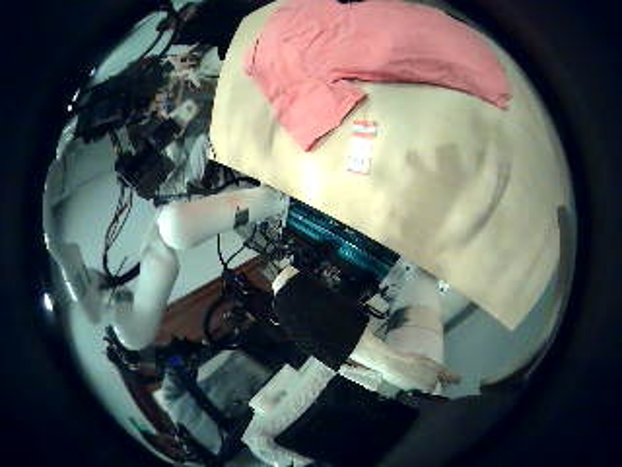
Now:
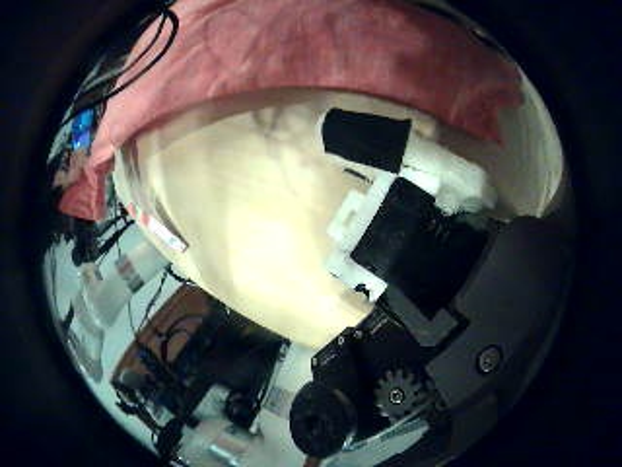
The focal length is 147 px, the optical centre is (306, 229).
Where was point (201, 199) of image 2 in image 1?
[407, 136]
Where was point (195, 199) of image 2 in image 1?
[402, 136]
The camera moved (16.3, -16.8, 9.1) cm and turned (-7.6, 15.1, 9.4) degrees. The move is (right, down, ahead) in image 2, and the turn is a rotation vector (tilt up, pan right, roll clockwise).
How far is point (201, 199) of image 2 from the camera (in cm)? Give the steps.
Same point in image 1: (407, 136)
Lens distortion: too large to triangulate
Depth ~ 9.5 cm
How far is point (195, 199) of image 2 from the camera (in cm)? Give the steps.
Same point in image 1: (402, 136)
Lens distortion: too large to triangulate
Depth ~ 9.8 cm
